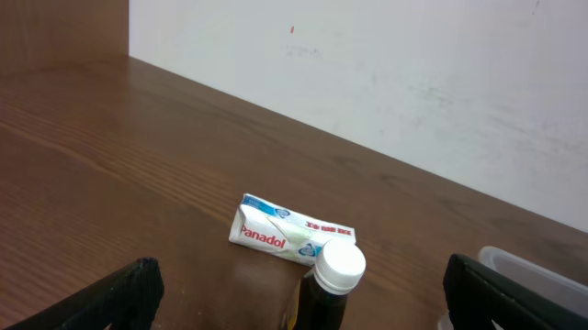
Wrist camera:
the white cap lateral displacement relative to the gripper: 2.8 cm to the right
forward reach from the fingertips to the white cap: 6.6 cm
